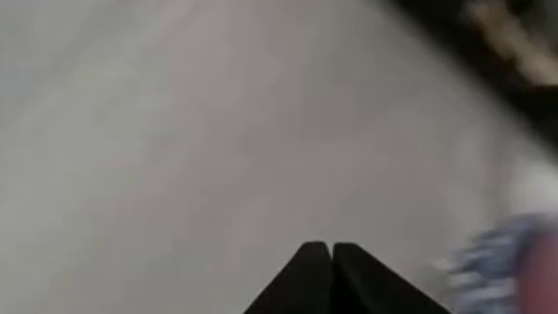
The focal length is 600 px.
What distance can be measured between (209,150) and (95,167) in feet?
0.239

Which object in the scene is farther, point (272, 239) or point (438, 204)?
point (438, 204)

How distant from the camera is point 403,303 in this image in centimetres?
7.9

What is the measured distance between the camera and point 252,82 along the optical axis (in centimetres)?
40.8

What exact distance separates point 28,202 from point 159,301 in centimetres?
7.5

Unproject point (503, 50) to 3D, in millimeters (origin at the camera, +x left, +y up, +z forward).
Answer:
(-228, 108, 610)

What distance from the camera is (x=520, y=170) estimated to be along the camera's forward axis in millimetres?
557

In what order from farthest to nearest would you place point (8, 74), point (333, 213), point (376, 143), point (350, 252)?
point (376, 143)
point (333, 213)
point (8, 74)
point (350, 252)

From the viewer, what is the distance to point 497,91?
60.3cm

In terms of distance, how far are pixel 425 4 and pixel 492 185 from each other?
0.190 m

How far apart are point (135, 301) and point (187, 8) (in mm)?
220

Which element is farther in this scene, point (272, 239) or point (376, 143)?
point (376, 143)

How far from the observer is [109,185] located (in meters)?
0.299

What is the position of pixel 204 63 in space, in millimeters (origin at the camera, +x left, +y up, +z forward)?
(49, 60, 389)

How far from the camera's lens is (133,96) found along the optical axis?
34.1cm

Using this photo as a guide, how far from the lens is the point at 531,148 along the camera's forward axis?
59.8cm

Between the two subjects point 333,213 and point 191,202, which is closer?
point 191,202

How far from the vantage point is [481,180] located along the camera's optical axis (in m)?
0.506

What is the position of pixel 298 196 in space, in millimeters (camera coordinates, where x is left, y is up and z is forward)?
(-12, -25, 370)

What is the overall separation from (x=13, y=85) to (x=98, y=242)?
0.093 meters

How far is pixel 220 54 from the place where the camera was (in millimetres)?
405

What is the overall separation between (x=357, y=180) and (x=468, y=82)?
0.247 metres

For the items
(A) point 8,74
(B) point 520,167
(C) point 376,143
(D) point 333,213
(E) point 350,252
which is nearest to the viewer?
(E) point 350,252
